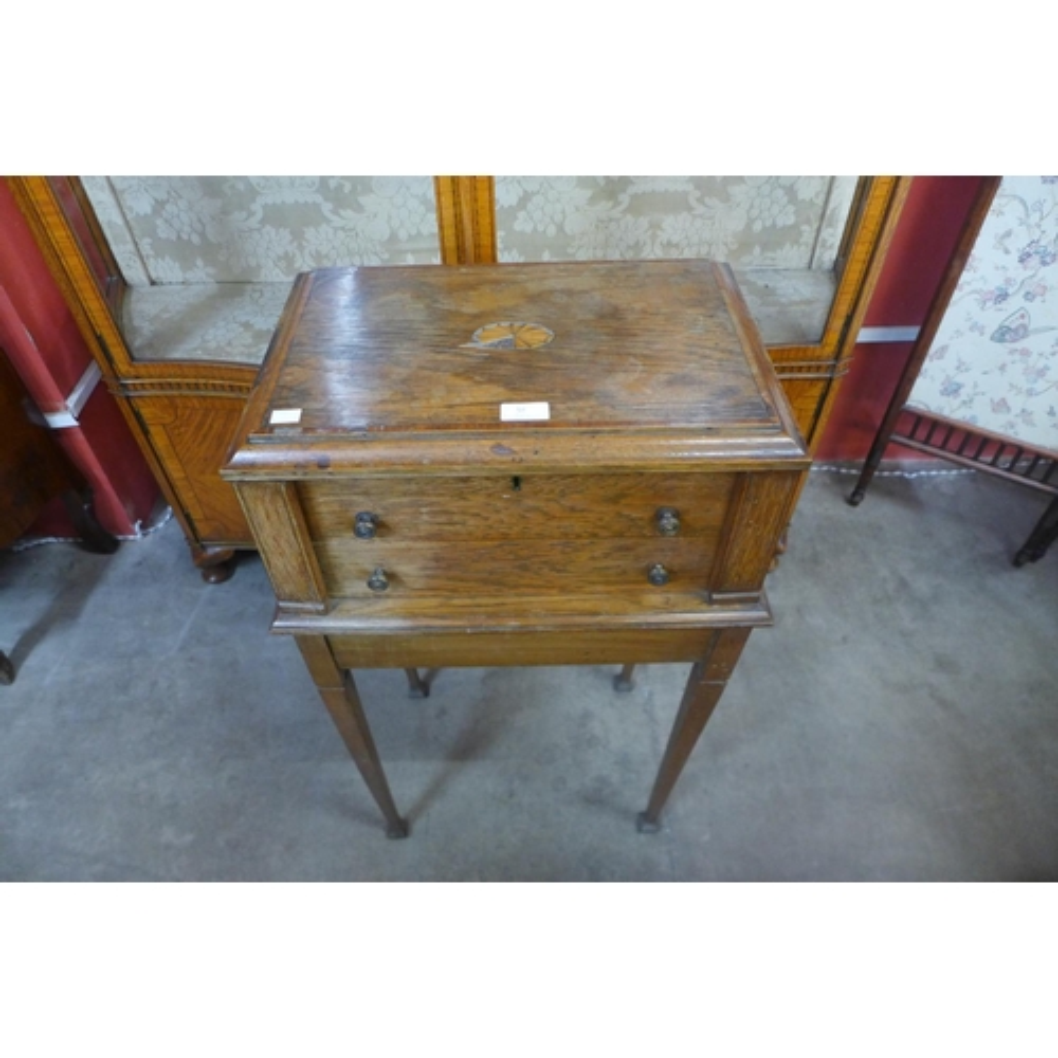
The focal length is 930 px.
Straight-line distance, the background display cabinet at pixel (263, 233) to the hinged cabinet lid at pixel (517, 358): 0.53 meters.
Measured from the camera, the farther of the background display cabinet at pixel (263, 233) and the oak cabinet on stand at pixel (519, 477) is the background display cabinet.
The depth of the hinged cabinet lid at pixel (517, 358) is 0.84 meters.
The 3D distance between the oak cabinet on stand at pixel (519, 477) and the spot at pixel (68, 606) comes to 1.08 meters.
